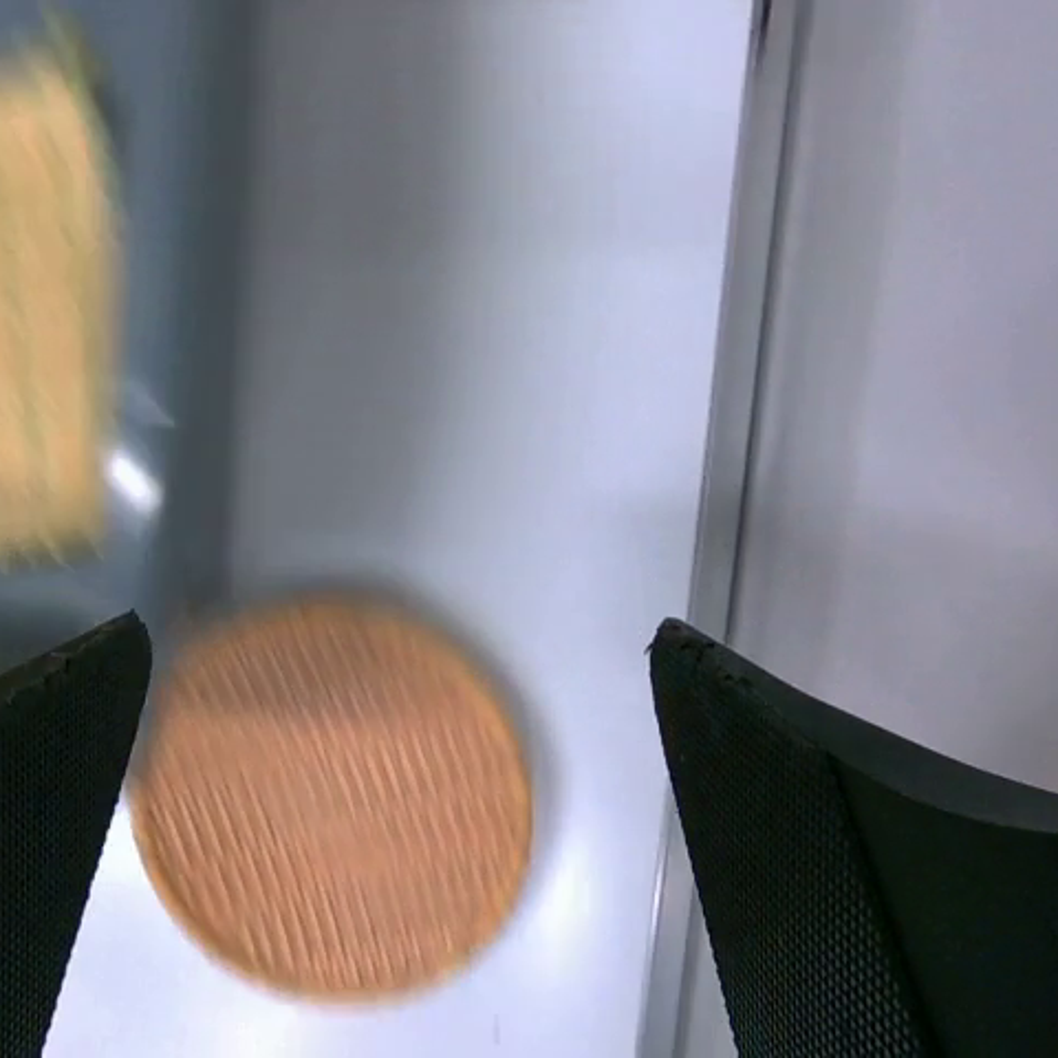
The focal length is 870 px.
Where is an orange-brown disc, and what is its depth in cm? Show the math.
Pixel: (331, 792)
Edge pixels: (289, 988), (387, 604)
Span in the image = sqrt((387 - 289)^2 + (988 - 604)^2) = 396 px
Physical span ≈ 17.9 cm
Distance = focal length * physical span / span in the image = 870 * 17.9 / 396 = 39.3 cm
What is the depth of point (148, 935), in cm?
41.2
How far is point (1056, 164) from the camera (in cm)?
32.4
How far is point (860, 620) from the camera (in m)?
0.350
